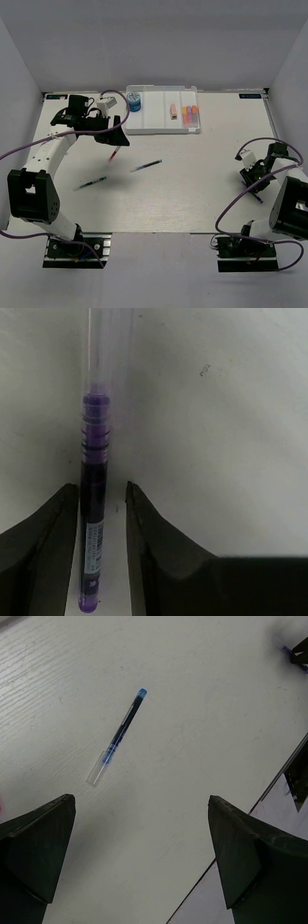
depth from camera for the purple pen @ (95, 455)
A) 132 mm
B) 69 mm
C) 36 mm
A

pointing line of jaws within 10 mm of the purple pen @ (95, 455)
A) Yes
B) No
B

